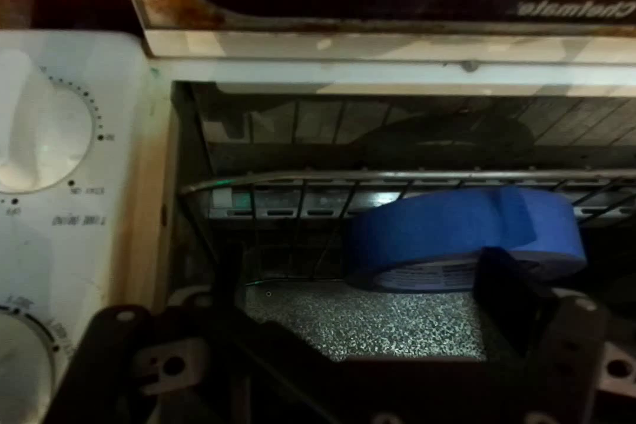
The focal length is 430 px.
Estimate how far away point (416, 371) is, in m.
0.092
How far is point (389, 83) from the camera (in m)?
0.160
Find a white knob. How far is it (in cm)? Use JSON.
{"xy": [26, 137], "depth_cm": 12.5}
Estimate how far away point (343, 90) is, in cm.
16.3
